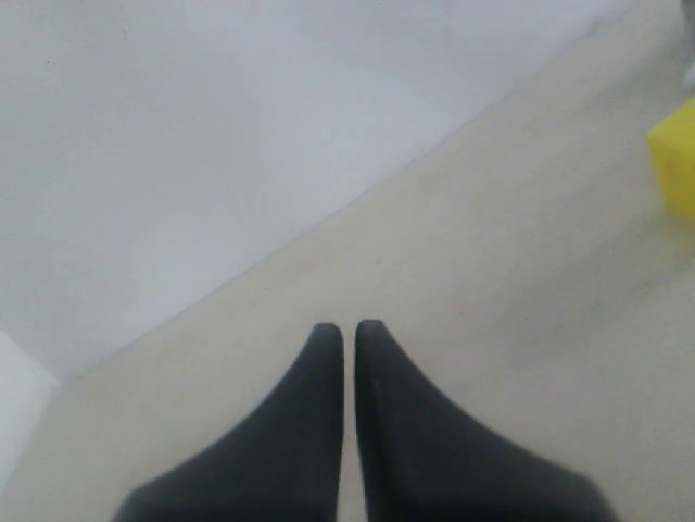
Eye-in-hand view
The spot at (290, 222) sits 66.8 centimeters from the camera.
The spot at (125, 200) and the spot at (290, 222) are 19.6 centimeters apart.
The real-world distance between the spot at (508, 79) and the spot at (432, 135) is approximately 11.4 centimeters.
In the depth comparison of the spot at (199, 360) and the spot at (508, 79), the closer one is the spot at (199, 360).
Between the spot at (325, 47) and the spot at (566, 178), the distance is 29.8 centimeters.
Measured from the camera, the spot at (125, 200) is 61.0 centimeters away.
